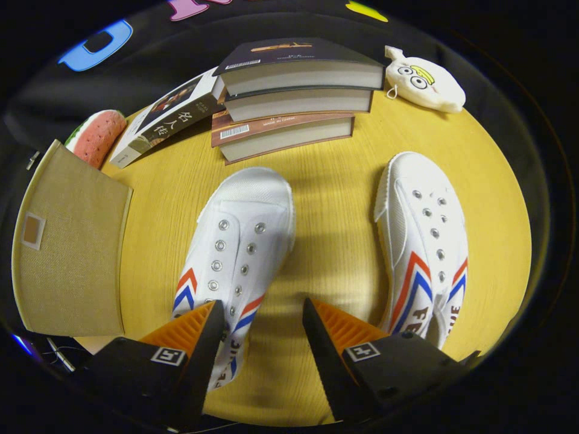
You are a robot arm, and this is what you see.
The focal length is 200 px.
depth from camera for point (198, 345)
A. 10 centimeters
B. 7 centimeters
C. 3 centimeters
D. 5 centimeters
B. 7 centimeters
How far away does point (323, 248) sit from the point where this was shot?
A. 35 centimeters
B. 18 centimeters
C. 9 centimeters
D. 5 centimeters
B. 18 centimeters
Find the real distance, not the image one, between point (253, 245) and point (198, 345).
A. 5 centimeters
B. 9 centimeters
B. 9 centimeters
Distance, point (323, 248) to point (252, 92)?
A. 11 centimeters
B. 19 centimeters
B. 19 centimeters
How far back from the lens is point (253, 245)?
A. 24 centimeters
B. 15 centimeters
B. 15 centimeters
